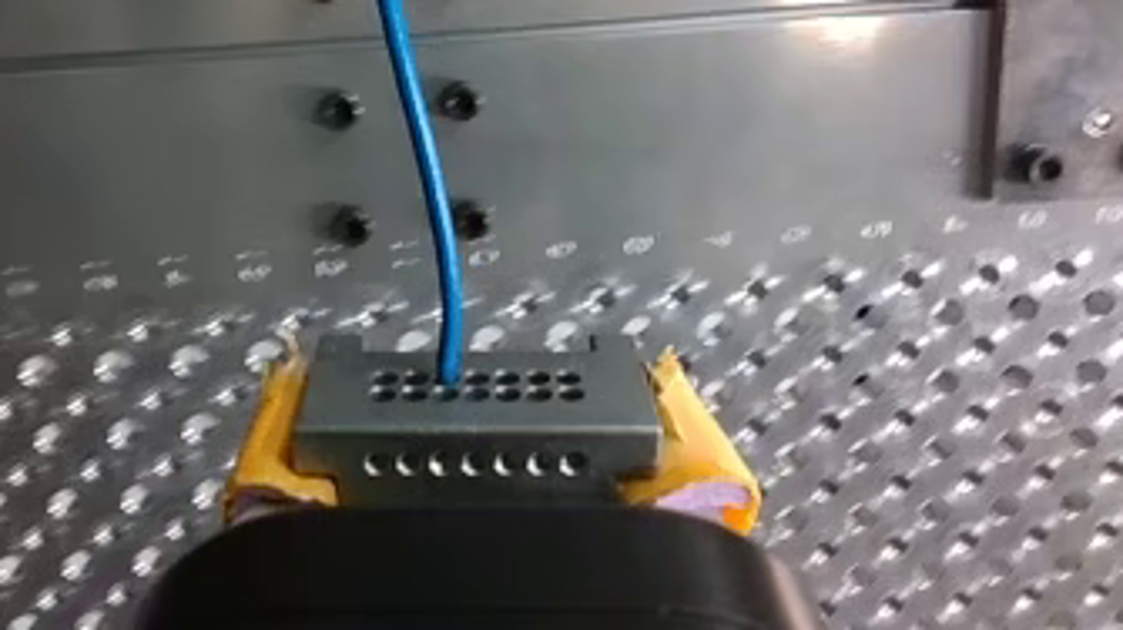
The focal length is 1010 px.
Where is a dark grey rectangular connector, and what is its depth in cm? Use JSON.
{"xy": [527, 437], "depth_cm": 11.3}
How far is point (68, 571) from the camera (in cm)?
28.6
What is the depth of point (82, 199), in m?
0.25
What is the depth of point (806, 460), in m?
0.28
